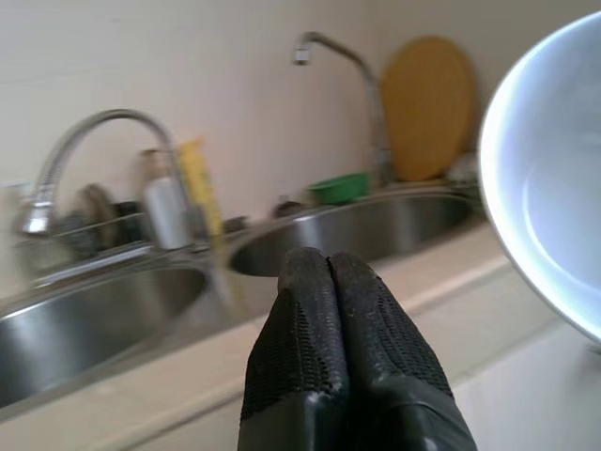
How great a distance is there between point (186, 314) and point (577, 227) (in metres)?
0.35

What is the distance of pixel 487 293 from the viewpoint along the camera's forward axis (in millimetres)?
287

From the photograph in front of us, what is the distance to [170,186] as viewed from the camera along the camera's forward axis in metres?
0.68

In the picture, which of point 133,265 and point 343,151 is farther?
point 343,151

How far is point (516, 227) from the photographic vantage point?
129 millimetres

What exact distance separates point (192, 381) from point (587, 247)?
0.23 m

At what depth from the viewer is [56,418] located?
0.24 metres

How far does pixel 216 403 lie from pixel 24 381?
1.586 ft

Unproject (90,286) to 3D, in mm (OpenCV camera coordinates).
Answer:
(-346, 99, 618)

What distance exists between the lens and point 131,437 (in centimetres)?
20.7

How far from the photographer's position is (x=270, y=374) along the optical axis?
0.06m

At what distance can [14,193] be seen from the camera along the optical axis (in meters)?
0.65

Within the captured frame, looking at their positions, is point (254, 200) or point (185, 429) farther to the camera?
point (254, 200)

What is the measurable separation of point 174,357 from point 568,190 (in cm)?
26.6

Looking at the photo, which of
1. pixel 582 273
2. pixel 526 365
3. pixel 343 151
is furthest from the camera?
pixel 343 151

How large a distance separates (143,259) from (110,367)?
0.40m

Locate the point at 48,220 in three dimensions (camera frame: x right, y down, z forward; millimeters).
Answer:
(-310, -6, 462)

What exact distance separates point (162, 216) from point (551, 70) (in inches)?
25.56

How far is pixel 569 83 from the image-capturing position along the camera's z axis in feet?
0.46

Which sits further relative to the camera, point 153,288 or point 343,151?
point 343,151

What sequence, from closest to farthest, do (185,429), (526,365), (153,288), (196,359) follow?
1. (185,429)
2. (196,359)
3. (526,365)
4. (153,288)

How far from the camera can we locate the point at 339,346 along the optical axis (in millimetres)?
62

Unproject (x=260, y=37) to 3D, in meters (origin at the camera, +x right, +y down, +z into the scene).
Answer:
(-0.090, -0.401, 0.808)
